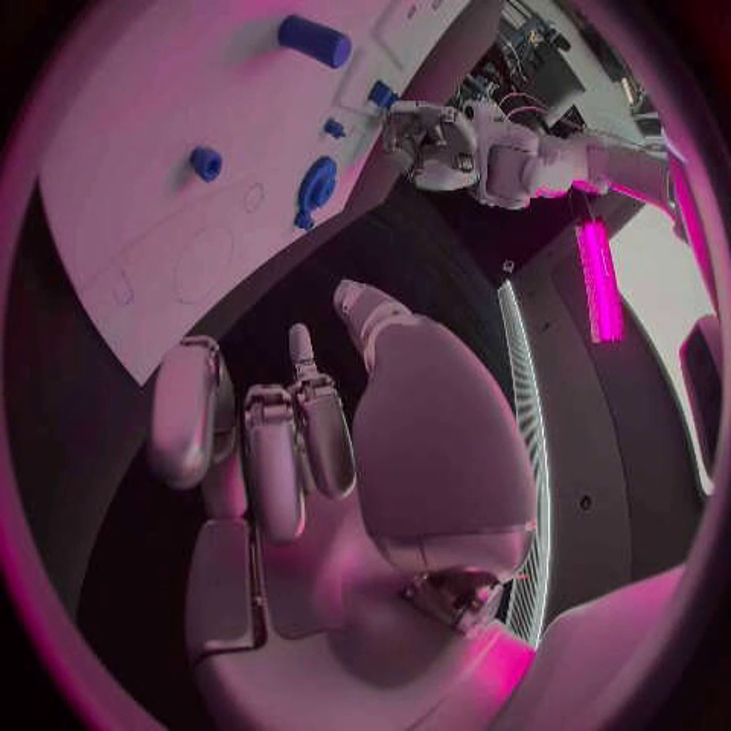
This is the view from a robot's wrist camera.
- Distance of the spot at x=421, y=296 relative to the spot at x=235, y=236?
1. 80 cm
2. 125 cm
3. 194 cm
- 2
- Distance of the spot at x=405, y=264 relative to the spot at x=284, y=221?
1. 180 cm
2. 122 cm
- 2
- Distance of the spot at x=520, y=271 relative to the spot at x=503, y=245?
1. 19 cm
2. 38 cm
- 2
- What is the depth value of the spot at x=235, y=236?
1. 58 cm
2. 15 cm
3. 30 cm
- 2
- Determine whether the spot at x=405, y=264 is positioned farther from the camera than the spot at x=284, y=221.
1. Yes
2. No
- 1
